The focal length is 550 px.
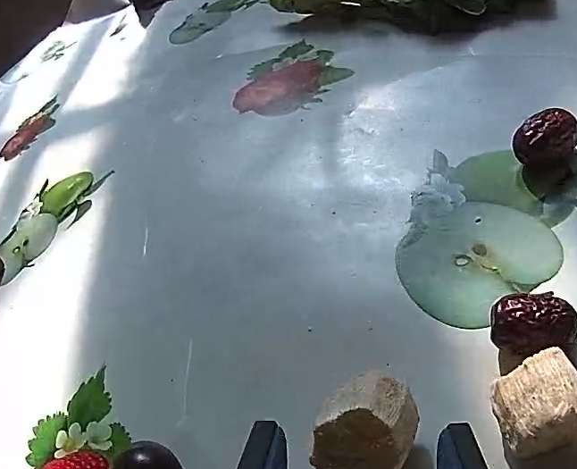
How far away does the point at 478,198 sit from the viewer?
0.672ft

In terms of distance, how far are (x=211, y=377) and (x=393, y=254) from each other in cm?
8.1

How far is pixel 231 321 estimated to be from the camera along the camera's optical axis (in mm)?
207

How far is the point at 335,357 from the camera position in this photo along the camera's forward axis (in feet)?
0.586

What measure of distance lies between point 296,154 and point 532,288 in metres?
0.136

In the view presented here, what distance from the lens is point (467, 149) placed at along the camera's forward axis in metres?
0.226

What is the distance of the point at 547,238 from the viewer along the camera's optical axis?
180 mm

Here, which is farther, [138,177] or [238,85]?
[238,85]

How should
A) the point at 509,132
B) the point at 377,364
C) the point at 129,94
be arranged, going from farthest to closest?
the point at 129,94
the point at 509,132
the point at 377,364

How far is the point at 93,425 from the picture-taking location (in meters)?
0.196

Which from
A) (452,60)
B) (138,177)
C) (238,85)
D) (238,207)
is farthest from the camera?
(238,85)

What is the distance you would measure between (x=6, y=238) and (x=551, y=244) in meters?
0.320

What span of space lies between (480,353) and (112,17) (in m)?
0.618

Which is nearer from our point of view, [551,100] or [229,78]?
[551,100]

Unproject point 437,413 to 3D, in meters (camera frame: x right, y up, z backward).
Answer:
(0.044, -0.053, -0.152)

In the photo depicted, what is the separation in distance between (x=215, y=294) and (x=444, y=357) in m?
0.097

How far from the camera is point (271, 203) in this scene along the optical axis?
0.245m

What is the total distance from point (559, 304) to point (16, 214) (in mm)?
336

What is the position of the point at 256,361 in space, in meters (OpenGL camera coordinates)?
(-0.012, -0.044, -0.189)

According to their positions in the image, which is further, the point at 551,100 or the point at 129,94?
the point at 129,94

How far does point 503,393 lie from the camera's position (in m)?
0.129

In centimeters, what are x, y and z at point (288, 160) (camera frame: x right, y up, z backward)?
(-0.1, 3.6, -26.4)

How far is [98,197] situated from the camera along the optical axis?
0.310m
